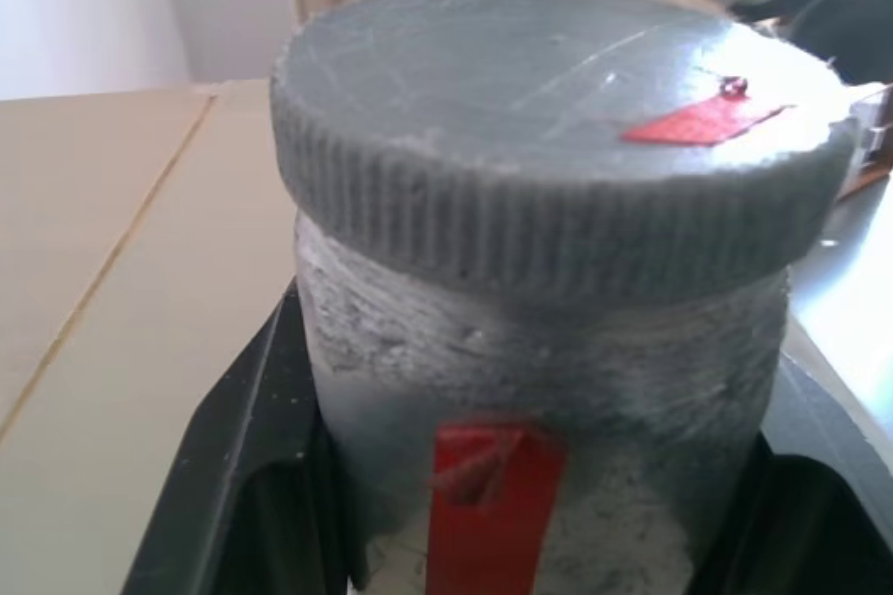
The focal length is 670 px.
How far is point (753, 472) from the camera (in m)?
0.062
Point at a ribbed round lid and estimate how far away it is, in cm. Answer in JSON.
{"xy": [526, 207], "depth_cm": 4.9}
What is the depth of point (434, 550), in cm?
6.0
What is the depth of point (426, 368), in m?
0.055
